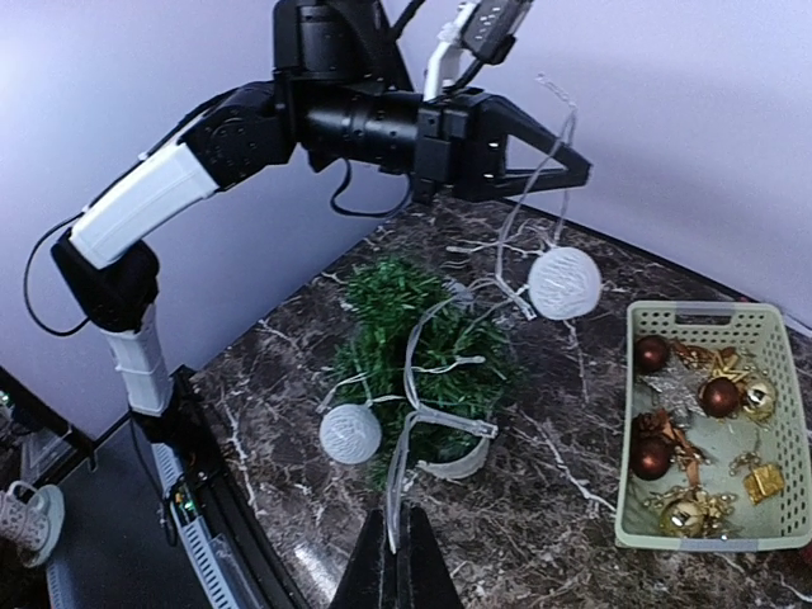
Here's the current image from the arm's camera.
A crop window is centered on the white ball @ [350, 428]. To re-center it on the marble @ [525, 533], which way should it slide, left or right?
right

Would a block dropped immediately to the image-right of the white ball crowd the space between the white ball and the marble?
yes

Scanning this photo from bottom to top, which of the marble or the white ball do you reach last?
the white ball

